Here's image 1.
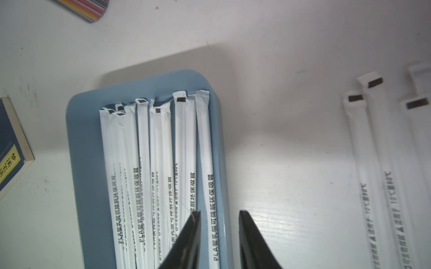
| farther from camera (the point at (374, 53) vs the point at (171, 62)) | The point at (171, 62). |
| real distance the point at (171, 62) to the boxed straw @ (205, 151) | 4.0 inches. |
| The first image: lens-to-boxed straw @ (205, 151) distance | 6.4 inches. |
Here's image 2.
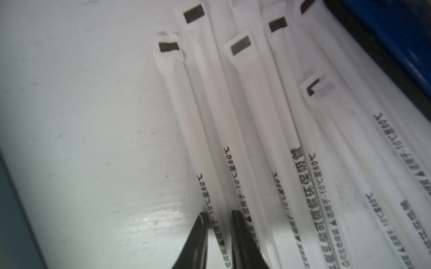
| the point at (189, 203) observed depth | 3.7 inches. |
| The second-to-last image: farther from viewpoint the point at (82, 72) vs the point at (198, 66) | The point at (82, 72). |
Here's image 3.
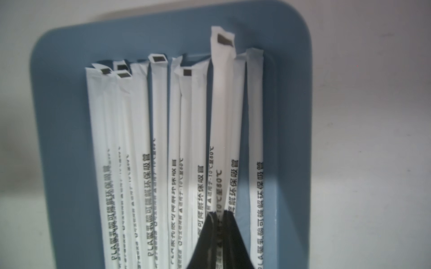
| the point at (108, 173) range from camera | 5.5 inches. |
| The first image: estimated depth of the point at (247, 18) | 5.6 inches. |
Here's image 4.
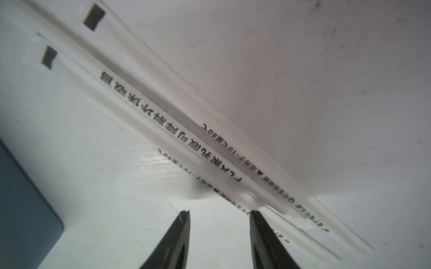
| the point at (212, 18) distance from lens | 2.6 inches. |
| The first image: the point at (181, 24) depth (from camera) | 6.4 inches. |
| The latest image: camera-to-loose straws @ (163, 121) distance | 3.4 inches. |
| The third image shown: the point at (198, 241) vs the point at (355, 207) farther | The point at (355, 207). |
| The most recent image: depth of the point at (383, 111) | 3.1 inches. |
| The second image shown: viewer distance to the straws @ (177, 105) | 3.3 inches. |
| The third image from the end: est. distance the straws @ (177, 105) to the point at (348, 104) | 3.7 inches. |
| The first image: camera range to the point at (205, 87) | 6.1 inches. |
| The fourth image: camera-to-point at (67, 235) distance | 4.9 inches. |
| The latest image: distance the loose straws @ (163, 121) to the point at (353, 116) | 4.0 inches. |
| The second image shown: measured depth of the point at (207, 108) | 3.3 inches. |
